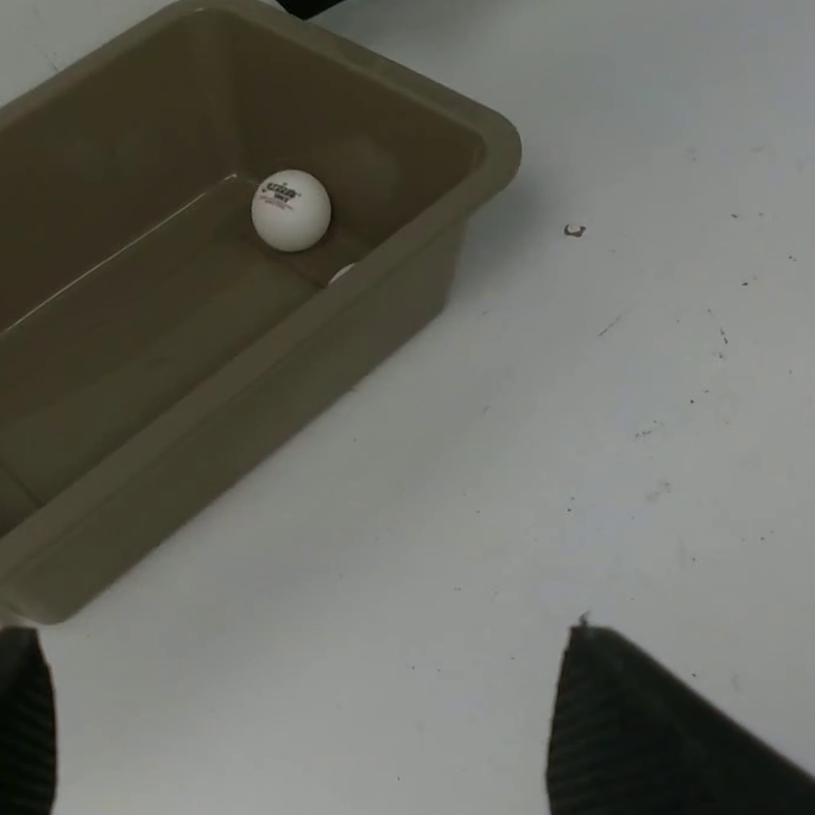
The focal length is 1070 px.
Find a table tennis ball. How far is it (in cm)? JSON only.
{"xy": [291, 201], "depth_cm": 54.2}
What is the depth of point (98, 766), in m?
0.398
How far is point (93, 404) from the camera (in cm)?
51.7
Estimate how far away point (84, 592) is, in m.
0.429
